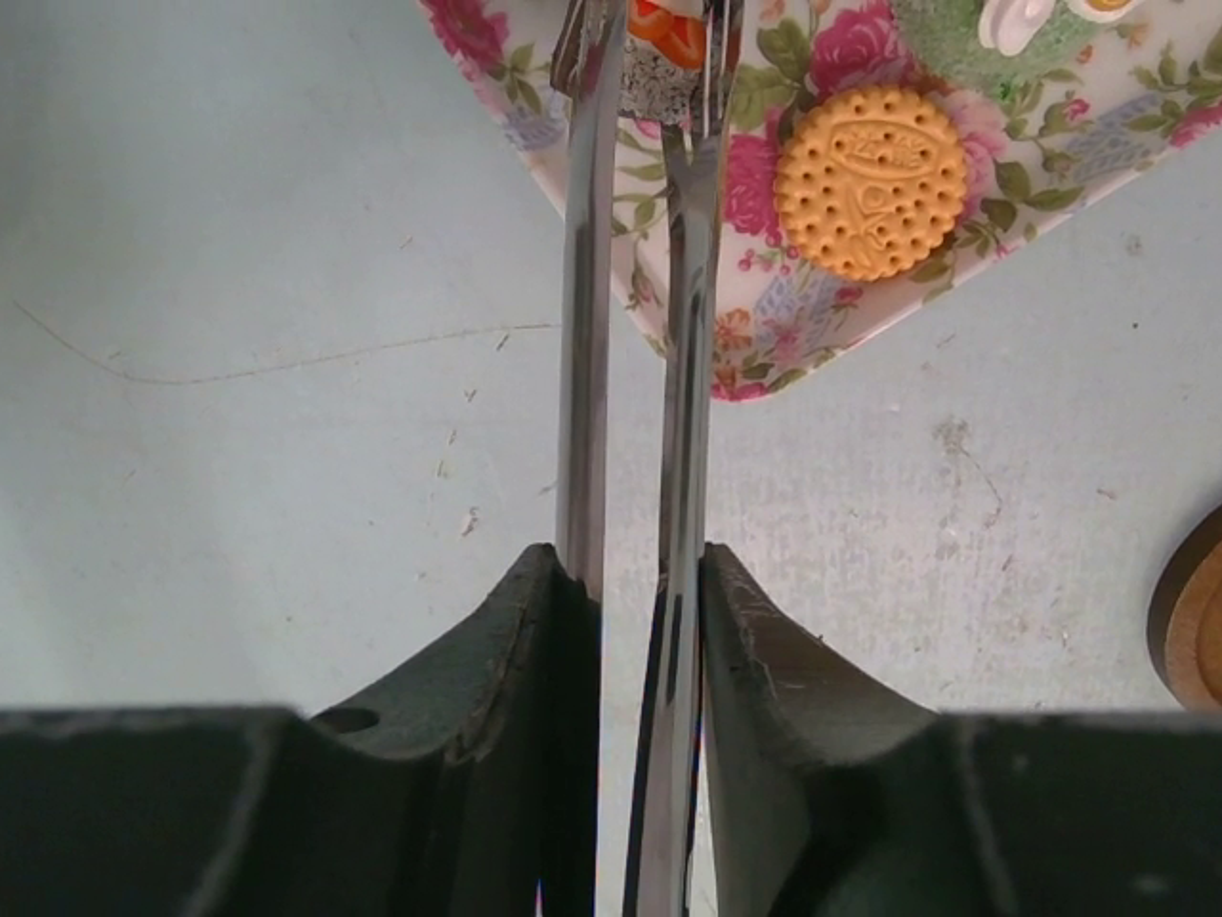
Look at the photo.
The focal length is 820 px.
Would swinging the camera right bring the small toy cake @ (988,42) closer to the middle of the image? Format: JSON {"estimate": "yes"}
Of the right or left border of the picture, which does the small toy cake @ (988,42) sit away from? Format: JSON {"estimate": "left"}
